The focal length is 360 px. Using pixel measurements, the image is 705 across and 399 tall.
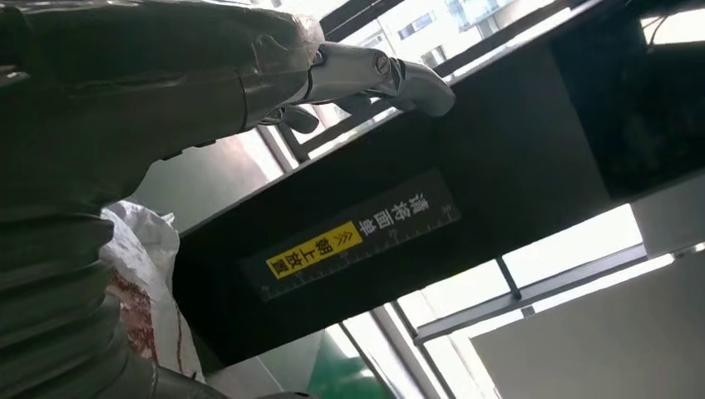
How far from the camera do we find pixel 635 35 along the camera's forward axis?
0.240 metres

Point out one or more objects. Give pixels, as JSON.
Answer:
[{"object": "parcel", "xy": [145, 283]}]

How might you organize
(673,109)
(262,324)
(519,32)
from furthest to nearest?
1. (519,32)
2. (262,324)
3. (673,109)

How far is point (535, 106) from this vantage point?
10.41 inches

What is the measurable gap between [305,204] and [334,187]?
32mm

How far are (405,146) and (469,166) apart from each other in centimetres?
5.3

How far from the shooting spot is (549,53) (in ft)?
0.828

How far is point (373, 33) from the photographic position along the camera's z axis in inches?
101.87

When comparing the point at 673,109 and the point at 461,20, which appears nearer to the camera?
the point at 673,109

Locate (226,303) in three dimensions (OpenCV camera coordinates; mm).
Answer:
(-129, 105, 368)

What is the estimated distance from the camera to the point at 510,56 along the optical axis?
0.258 m

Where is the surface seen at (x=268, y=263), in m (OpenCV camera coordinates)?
(-0.080, 0.059, 0.345)

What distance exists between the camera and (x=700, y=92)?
0.244 meters

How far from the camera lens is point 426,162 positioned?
0.954 ft

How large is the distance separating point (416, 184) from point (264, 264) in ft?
0.536

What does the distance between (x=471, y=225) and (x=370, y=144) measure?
4.30 inches

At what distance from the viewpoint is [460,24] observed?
8.058 ft
